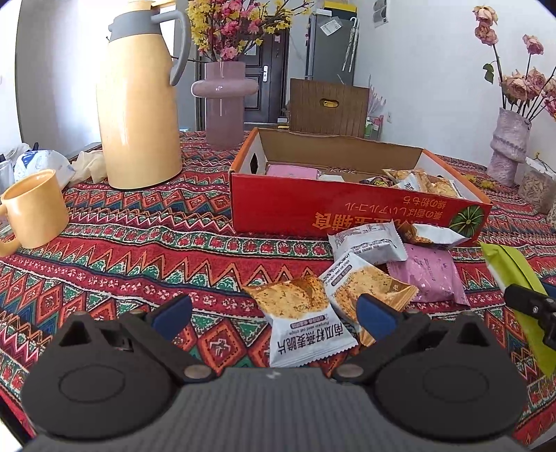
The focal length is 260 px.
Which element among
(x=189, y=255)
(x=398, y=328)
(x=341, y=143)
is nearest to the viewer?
(x=398, y=328)

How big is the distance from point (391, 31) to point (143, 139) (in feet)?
7.173

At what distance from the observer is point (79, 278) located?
201 mm

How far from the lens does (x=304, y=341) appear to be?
157 mm

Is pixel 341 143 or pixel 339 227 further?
pixel 341 143

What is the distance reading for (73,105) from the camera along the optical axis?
218.5 cm

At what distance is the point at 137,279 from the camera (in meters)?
0.206

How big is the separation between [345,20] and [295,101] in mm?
2203

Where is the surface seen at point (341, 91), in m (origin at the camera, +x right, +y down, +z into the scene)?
(0.326, -0.685, 1.107)

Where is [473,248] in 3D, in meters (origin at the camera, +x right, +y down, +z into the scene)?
(0.274, 0.023, 0.280)

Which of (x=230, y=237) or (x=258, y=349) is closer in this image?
(x=258, y=349)

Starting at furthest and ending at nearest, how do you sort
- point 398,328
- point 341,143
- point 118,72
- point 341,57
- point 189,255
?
point 341,57 → point 341,143 → point 118,72 → point 189,255 → point 398,328

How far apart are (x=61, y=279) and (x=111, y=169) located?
0.222m

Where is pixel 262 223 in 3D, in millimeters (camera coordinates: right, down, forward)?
(-13, -9, 273)

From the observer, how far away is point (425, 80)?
1179 millimetres

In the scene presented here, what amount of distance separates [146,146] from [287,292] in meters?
0.310

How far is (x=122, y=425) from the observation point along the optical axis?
0.114 feet

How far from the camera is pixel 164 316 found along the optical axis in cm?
10.3

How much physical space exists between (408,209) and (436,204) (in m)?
0.036

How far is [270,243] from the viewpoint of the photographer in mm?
269

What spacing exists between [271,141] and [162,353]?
423 millimetres

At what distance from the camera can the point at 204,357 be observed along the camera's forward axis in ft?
0.509

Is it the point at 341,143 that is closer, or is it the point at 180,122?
the point at 341,143
